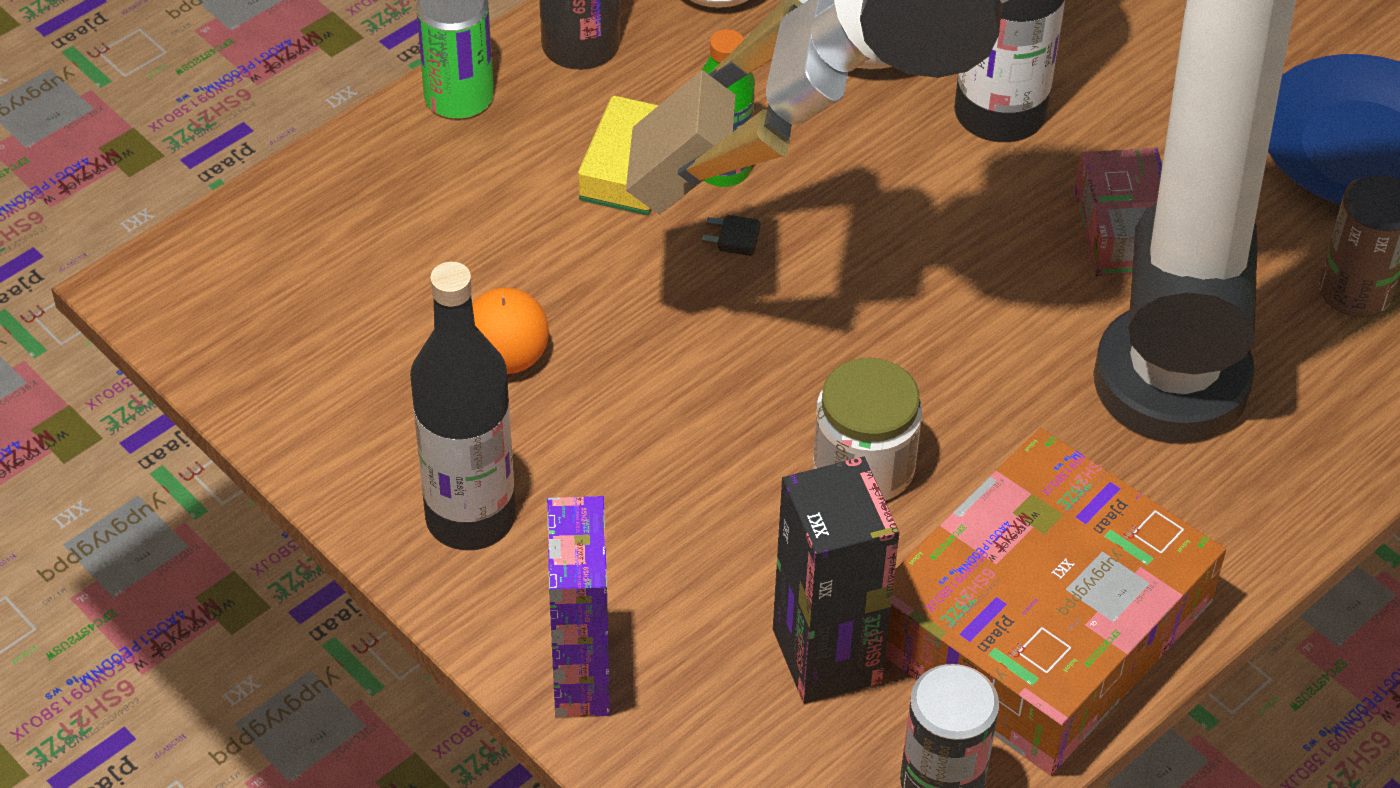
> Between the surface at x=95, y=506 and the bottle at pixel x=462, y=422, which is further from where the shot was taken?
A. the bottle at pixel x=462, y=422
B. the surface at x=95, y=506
B. the surface at x=95, y=506
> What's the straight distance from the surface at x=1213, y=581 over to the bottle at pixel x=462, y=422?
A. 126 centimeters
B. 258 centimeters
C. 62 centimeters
C. 62 centimeters
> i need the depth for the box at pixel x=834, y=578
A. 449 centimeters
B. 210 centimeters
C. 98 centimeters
B. 210 centimeters
